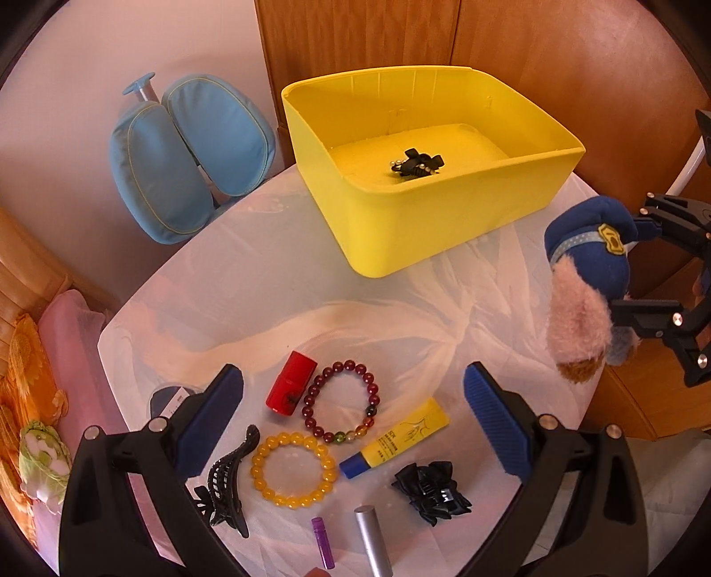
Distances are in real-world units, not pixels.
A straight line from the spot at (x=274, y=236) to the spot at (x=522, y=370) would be 306 millimetres long.
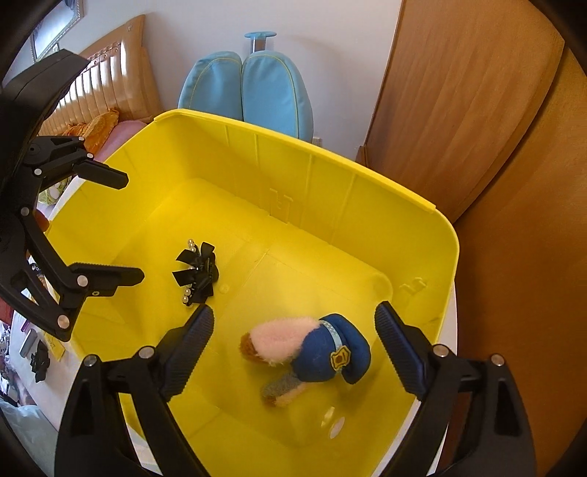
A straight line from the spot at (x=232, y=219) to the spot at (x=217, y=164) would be 75 millimetres long.
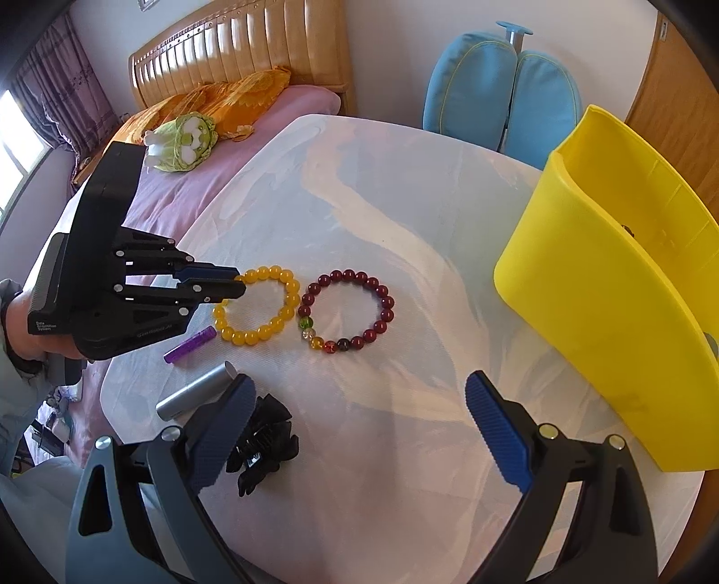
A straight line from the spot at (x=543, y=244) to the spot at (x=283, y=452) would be 204 millimetres long.
